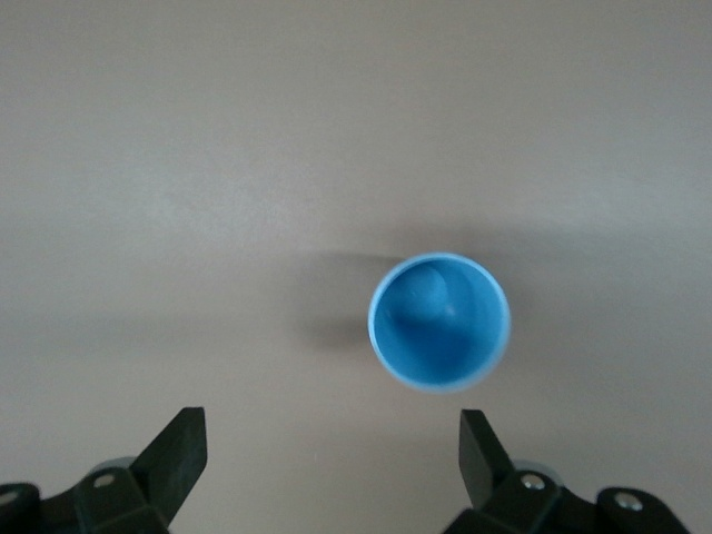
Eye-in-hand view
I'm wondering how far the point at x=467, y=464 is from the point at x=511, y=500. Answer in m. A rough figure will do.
Around 0.04 m
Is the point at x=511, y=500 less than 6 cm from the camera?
No
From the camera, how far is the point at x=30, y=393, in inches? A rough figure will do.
Around 14 in
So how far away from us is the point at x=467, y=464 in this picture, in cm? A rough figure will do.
Around 14 cm
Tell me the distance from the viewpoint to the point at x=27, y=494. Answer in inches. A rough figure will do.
Around 4 in
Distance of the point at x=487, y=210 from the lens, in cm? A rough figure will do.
Around 35 cm
